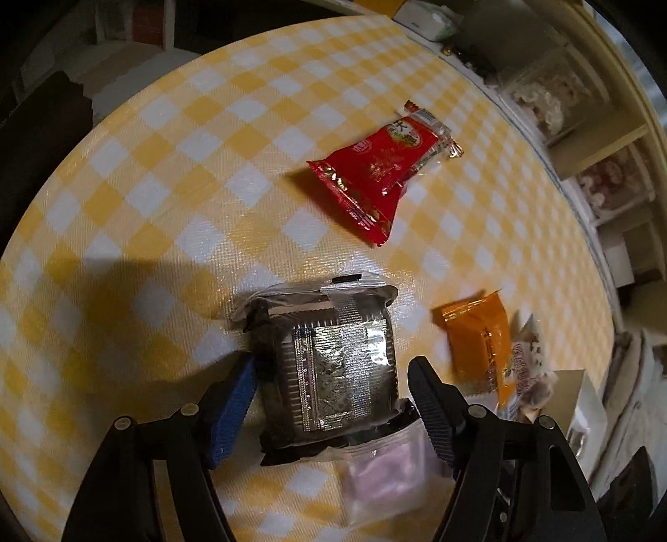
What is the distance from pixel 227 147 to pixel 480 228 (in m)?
0.221

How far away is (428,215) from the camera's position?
0.198m

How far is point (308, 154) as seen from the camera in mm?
168

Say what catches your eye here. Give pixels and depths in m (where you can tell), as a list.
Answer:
- red packet (375, 171)
- yellow checked table (167, 167): 0.132 m
- dark silver-foil snack packet (329, 367): 0.114 m

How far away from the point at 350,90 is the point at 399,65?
10.6 cm

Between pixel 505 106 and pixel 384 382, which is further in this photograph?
pixel 505 106

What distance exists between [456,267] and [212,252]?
177 mm

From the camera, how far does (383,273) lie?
174 millimetres

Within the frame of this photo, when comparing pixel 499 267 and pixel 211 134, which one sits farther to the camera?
pixel 499 267

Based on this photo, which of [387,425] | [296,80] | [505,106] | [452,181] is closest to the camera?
[387,425]

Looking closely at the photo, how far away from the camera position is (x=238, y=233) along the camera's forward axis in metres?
0.145

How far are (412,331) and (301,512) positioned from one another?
5.90 inches

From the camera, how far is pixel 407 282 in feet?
0.592

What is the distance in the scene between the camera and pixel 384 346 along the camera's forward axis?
12.3 centimetres

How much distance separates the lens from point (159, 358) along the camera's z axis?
0.120 m

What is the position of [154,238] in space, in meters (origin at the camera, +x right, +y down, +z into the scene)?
(-0.104, -0.030, 0.127)

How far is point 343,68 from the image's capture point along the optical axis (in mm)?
189

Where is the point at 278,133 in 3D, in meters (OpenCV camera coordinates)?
(-0.039, -0.110, 0.162)
